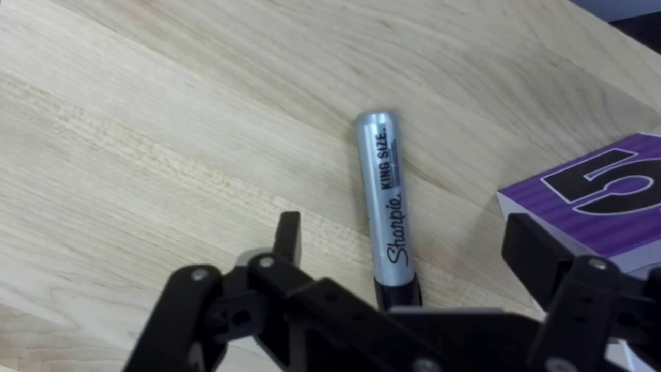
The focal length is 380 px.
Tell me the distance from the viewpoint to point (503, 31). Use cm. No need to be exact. The camera is 19 centimeters from point (503, 31).
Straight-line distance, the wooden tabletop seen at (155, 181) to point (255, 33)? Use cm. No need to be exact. That's roughly 9 centimeters.
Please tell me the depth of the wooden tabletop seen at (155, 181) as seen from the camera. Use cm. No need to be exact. Roughly 20 centimeters.
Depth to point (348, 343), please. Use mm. Close to 79 millimeters.
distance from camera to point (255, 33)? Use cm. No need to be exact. Its depth is about 18 centimeters.
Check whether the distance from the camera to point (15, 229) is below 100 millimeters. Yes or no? No
